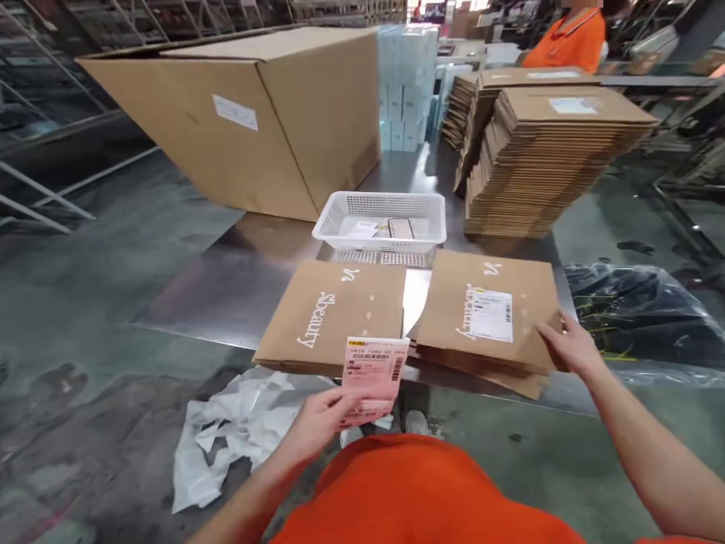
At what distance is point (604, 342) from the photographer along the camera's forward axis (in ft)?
2.92

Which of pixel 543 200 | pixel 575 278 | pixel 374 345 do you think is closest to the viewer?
pixel 374 345

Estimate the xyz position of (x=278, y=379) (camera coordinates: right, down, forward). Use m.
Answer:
(-0.404, 0.696, 1.195)

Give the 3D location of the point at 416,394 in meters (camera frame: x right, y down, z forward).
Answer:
(0.263, 0.781, 1.131)

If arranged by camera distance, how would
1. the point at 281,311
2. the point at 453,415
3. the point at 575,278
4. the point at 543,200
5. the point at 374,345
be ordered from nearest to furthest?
the point at 374,345 < the point at 281,311 < the point at 543,200 < the point at 575,278 < the point at 453,415

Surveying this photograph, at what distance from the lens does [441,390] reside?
3.731 feet

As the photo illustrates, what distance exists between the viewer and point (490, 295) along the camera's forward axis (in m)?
0.48

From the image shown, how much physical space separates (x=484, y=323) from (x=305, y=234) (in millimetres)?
748

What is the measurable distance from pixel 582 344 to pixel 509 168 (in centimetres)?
54.2

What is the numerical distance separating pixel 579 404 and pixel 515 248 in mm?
571

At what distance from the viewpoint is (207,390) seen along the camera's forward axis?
1.28m

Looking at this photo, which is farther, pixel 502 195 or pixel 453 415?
pixel 453 415

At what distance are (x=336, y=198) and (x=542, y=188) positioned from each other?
63.2 cm

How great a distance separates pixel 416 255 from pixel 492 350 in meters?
0.46

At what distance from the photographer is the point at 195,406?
1.24m

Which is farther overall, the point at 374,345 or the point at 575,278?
the point at 575,278

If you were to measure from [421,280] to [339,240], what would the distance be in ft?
1.09

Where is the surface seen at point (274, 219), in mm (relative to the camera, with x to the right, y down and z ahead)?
(-356, -284, 1017)

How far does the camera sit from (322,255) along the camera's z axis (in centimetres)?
84.4

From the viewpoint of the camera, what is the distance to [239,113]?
1.927 feet

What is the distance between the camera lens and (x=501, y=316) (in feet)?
1.47

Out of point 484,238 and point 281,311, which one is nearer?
point 281,311

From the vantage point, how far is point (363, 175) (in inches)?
44.34
